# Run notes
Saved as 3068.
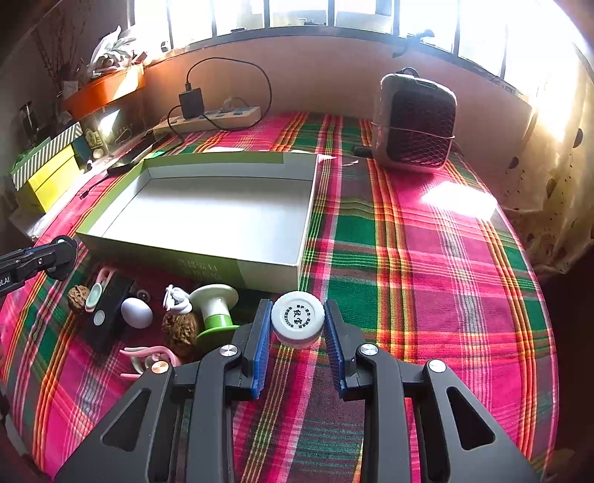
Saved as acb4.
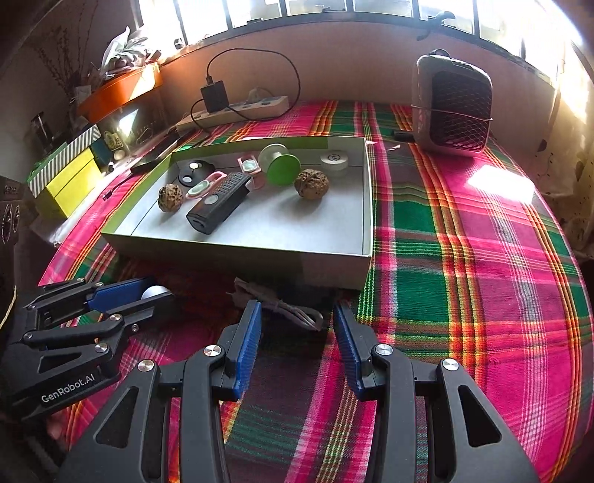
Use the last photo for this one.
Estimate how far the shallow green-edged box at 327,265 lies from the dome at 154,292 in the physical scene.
11.3 cm.

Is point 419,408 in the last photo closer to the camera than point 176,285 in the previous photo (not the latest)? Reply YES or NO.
YES.

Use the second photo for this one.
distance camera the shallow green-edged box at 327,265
12.3 cm.

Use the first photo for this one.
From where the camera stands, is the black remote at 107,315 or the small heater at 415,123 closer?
The black remote.

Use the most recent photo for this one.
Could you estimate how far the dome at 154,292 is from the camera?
12.9 cm.

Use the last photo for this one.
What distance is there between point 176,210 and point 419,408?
27.0 cm.

